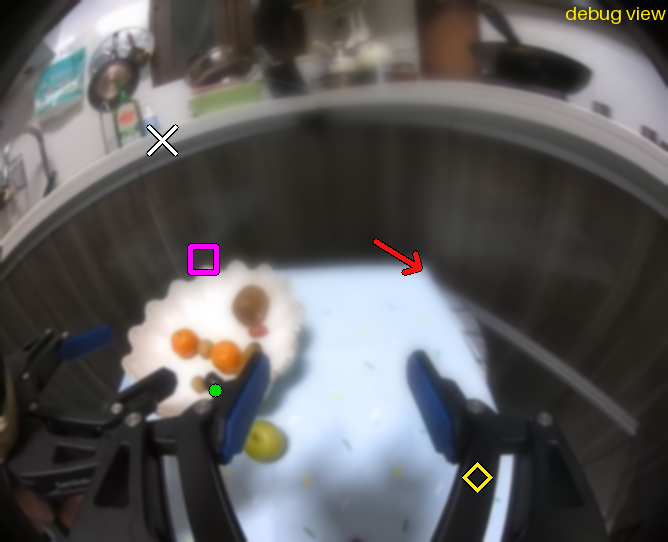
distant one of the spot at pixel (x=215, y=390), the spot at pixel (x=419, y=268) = spot at pixel (x=419, y=268)
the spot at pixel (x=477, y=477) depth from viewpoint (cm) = 4.6
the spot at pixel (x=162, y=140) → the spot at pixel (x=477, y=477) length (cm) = 59.6
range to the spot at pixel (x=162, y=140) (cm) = 35.7
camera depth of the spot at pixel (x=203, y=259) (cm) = 56.3
